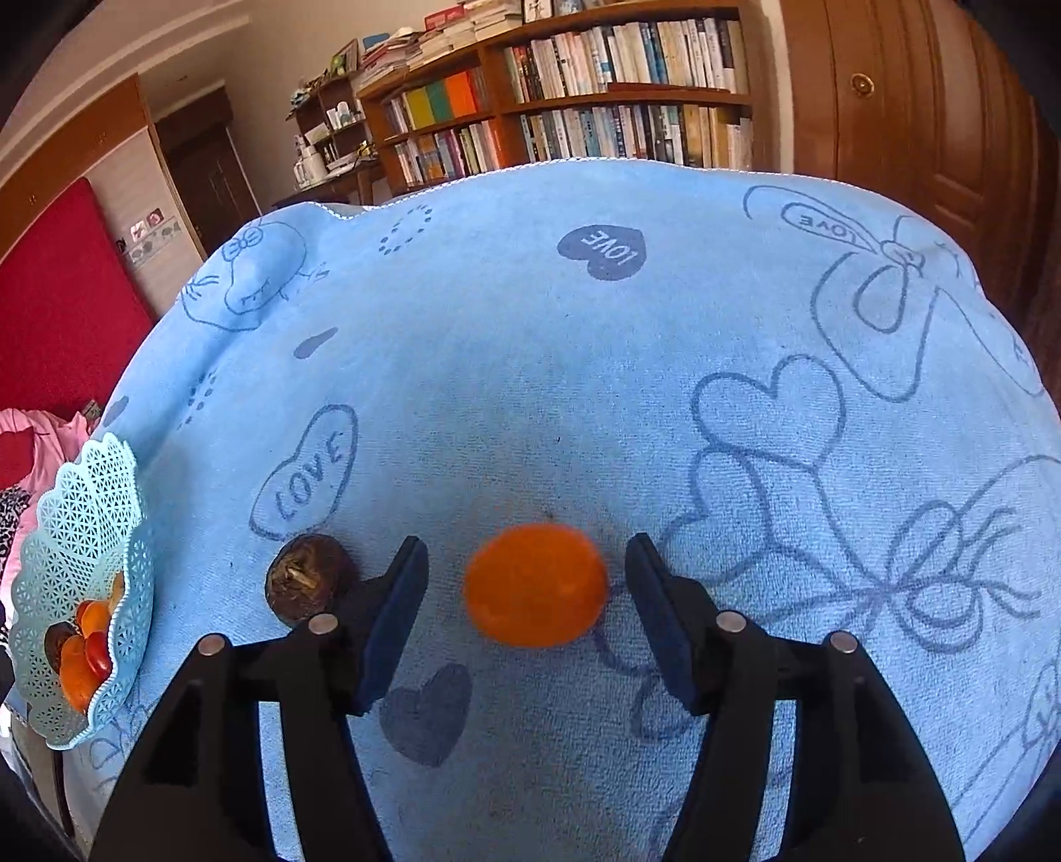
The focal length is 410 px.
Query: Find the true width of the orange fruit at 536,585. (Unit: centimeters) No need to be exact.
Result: ~4 centimeters
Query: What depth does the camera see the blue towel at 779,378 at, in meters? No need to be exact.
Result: ~0.16 meters
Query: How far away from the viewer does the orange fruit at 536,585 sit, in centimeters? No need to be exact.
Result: ~10 centimeters
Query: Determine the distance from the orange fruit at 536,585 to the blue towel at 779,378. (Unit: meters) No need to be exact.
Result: ~0.14 meters
